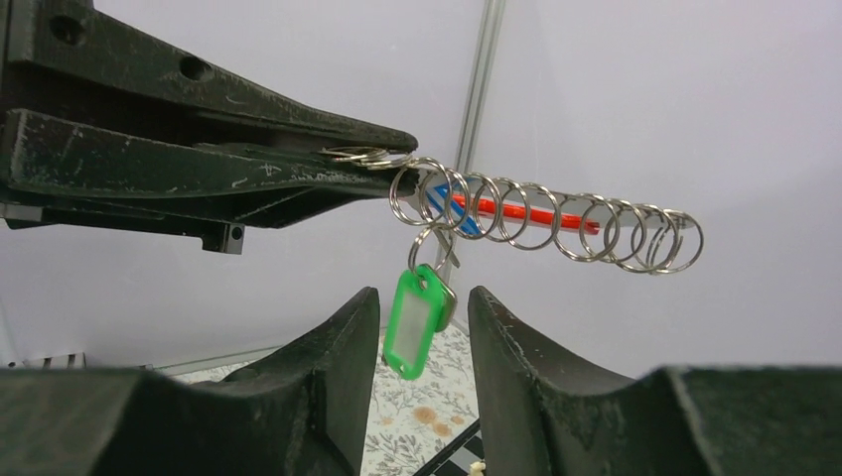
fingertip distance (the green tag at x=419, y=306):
0.6 in.
